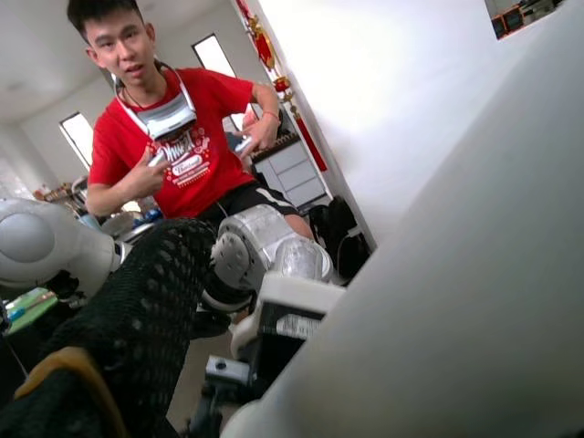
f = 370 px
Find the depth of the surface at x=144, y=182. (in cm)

99.2

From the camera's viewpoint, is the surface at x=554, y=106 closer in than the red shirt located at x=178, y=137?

yes

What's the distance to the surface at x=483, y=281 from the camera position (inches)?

2.7

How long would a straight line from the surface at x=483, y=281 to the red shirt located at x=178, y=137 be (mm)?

1210

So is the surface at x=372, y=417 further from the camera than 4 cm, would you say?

yes

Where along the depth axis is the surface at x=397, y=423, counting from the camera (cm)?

7.7

